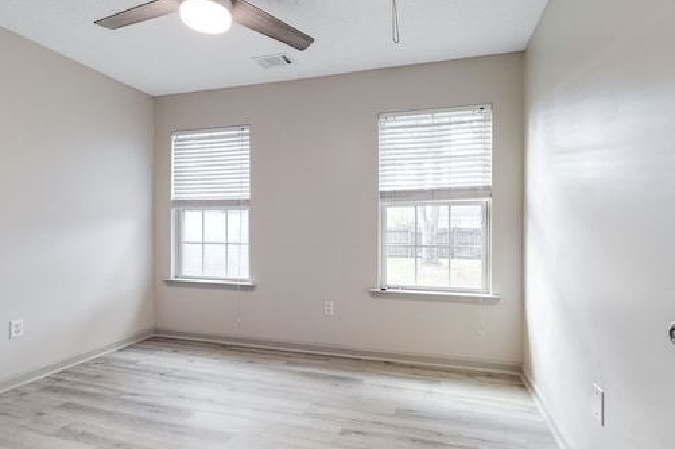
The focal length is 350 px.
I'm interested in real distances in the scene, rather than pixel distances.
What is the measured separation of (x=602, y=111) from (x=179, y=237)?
12.0 ft

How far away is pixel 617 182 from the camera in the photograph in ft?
4.43

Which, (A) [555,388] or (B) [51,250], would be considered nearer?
(A) [555,388]

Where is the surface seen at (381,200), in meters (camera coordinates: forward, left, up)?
(3.11, -0.39, 0.21)

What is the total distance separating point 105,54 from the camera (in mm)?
2869

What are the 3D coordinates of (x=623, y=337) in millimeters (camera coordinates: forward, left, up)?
(1293, -1046, -418)

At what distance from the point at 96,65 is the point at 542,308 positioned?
13.1 ft

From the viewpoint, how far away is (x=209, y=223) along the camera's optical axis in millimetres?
3658

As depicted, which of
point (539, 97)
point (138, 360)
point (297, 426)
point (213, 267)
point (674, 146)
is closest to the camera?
point (674, 146)

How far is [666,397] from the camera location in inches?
41.0

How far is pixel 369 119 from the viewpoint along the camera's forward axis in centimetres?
314

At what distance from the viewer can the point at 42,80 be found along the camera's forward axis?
272 centimetres

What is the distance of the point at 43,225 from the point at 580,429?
3.75m

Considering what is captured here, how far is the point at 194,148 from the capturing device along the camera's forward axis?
367 cm

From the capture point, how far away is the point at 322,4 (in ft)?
7.39

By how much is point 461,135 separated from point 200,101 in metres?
2.57

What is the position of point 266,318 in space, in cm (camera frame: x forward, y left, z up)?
(336, 70, -92)

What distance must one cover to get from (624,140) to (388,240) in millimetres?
1975

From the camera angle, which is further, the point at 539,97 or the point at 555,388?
the point at 539,97

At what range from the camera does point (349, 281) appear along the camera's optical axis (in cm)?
315

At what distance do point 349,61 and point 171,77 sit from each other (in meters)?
1.67

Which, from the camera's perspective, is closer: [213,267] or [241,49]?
[241,49]

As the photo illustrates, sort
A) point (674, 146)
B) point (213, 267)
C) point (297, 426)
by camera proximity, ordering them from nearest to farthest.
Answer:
point (674, 146) → point (297, 426) → point (213, 267)
